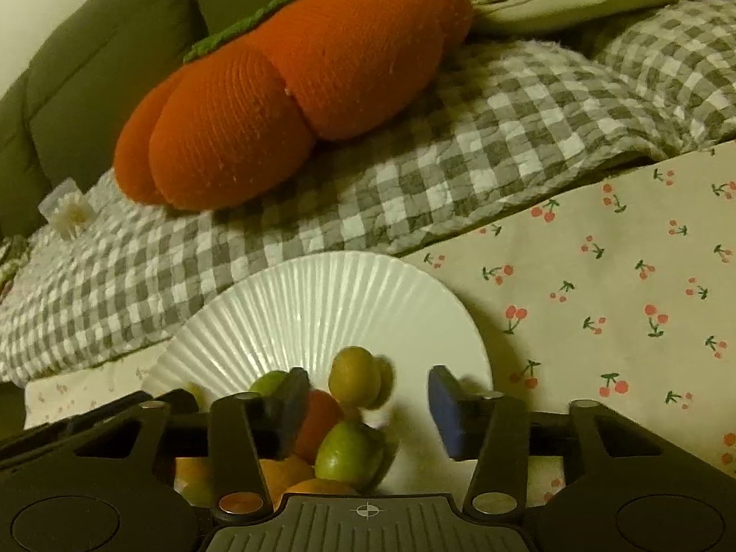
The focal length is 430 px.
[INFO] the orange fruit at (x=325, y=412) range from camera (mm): 194
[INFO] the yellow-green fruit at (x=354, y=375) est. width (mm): 26
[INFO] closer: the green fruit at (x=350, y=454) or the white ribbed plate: green fruit
